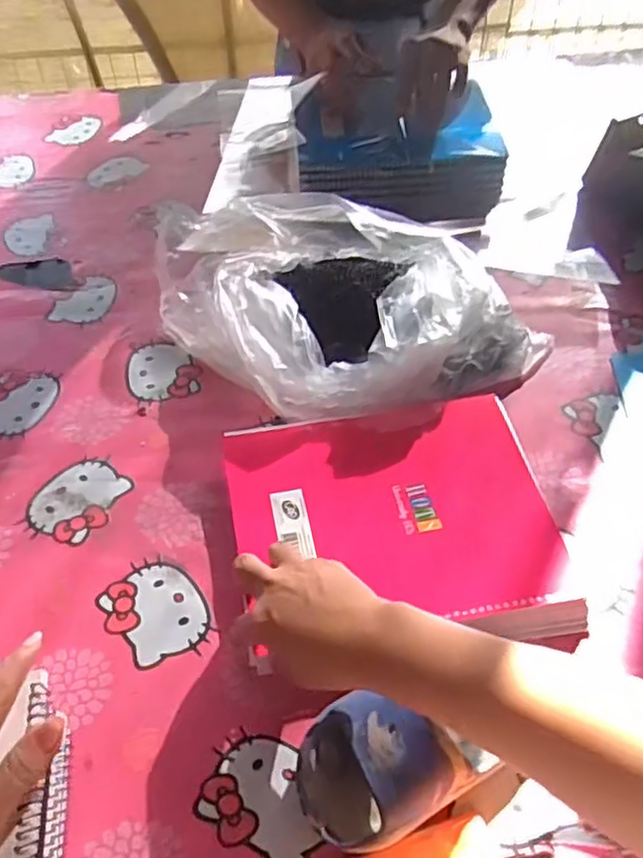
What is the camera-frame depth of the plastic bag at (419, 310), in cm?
67.3
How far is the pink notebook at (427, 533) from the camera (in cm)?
55.3
